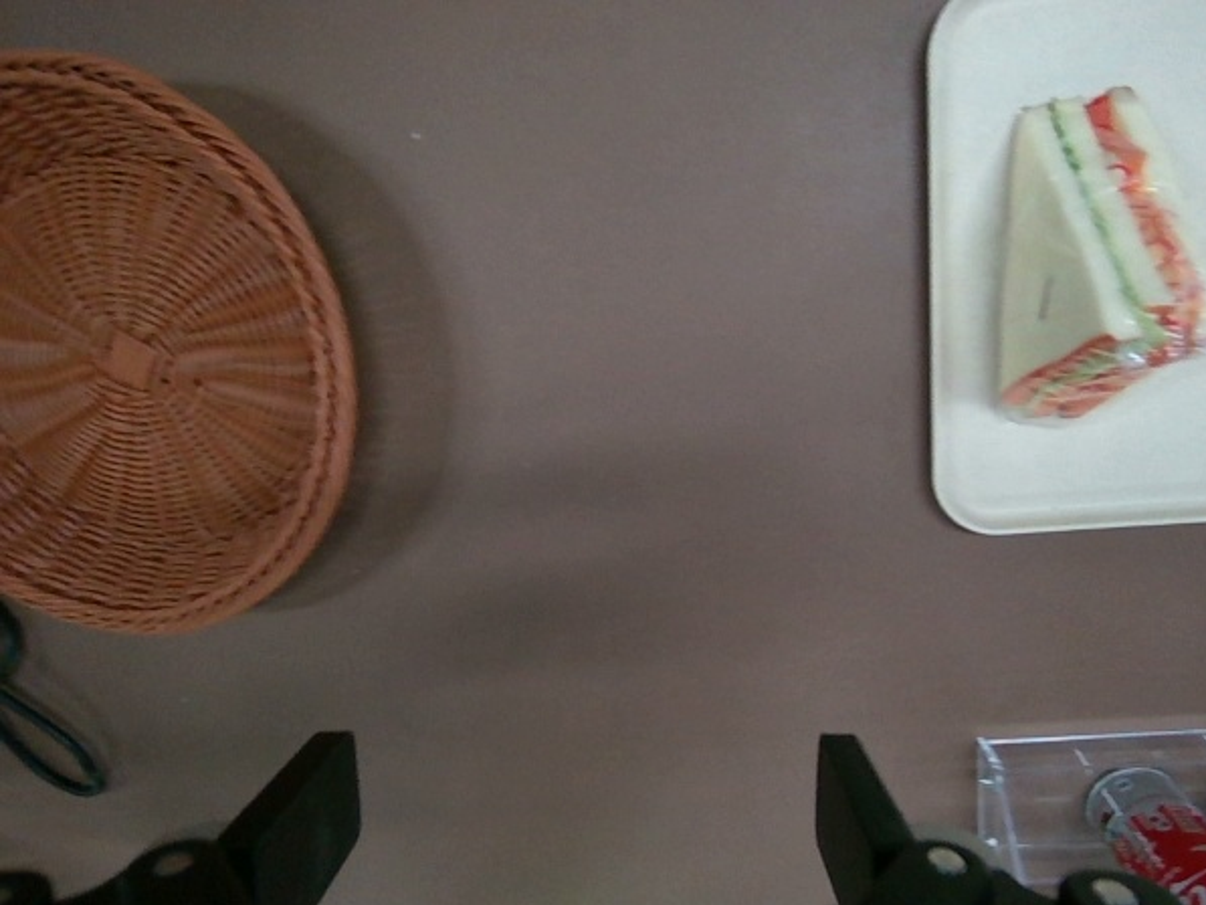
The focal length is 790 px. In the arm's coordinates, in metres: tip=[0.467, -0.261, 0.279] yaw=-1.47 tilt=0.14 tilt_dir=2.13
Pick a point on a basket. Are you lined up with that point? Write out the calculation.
Basket: pixel (152, 364)
Spot straight below the gripper: (688, 477)
Error right in the image: about -0.299 m
Error up in the image: about 0.063 m
Image right, in the arm's axes = (cos(yaw), sin(yaw)) = (cos(-1.47), sin(-1.47)) = (0.101, -0.995)
Image up, in the arm's axes = (-sin(yaw), cos(yaw)) = (0.995, 0.101)
Move = error right * image right + error up * image up = -0.299 * (0.101, -0.995) + 0.063 * (0.995, 0.101) = (0.032, 0.304) m
Goal = tip + move = (0.467, -0.261) + (0.032, 0.304) = (0.499, 0.043) m
Distance to move = sqrt(0.032^2 + 0.304^2) = 0.306 m
Lined up (within 0.02 m)? 0.306 >= 0.02, so no
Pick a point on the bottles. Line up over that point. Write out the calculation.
Bottles: pixel (1190, 859)
Spot straight below the gripper: (688, 477)
Error right in the image: about 0.247 m
Error up in the image: about -0.171 m
Image right, in the arm's axes = (cos(yaw), sin(yaw)) = (cos(-1.47), sin(-1.47)) = (0.101, -0.995)
Image up, in the arm's axes = (-sin(yaw), cos(yaw)) = (0.995, 0.101)
Move = error right * image right + error up * image up = 0.247 * (0.101, -0.995) + (-0.171) * (0.995, 0.101) = (-0.145, -0.263) m
Goal = tip + move = (0.467, -0.261) + (-0.145, -0.263) = (0.322, -0.524) m
Distance to move = sqrt((-0.145)^2 + (-0.263)^2) = 0.300 m
Lined up before the move (within 0.02 m)? 0.300 >= 0.02, so no
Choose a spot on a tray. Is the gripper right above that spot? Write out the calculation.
Tray: pixel (970, 435)
Spot straight below the gripper: (688, 477)
Error right in the image: about 0.146 m
Error up in the image: about 0.025 m
Image right, in the arm's axes = (cos(yaw), sin(yaw)) = (cos(-1.47), sin(-1.47)) = (0.101, -0.995)
Image up, in the arm's axes = (-sin(yaw), cos(yaw)) = (0.995, 0.101)
Move = error right * image right + error up * image up = 0.146 * (0.101, -0.995) + 0.025 * (0.995, 0.101) = (0.040, -0.143) m
Goal = tip + move = (0.467, -0.261) + (0.040, -0.143) = (0.507, -0.404) m
Distance to move = sqrt(0.040^2 + (-0.143)^2) = 0.148 m
Lined up (within 0.02 m)? 0.148 >= 0.02, so no
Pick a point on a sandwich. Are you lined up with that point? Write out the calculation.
Sandwich: pixel (1097, 259)
Spot straight below the gripper: (688, 477)
Error right in the image: about 0.168 m
Error up in the image: about 0.108 m
Image right, in the arm's axes = (cos(yaw), sin(yaw)) = (cos(-1.47), sin(-1.47)) = (0.101, -0.995)
Image up, in the arm's axes = (-sin(yaw), cos(yaw)) = (0.995, 0.101)
Move = error right * image right + error up * image up = 0.168 * (0.101, -0.995) + 0.108 * (0.995, 0.101) = (0.124, -0.156) m
Goal = tip + move = (0.467, -0.261) + (0.124, -0.156) = (0.591, -0.417) m
Distance to move = sqrt(0.124^2 + (-0.156)^2) = 0.199 m
Lined up (within 0.02 m)? 0.199 >= 0.02, so no
